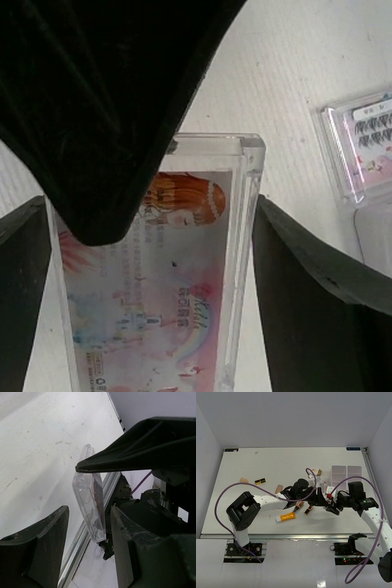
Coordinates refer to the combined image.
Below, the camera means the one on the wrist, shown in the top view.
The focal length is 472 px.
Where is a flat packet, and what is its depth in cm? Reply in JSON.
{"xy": [161, 307], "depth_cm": 15.1}
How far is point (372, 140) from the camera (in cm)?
29.0
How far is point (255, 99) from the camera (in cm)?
27.9
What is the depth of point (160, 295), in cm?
14.9
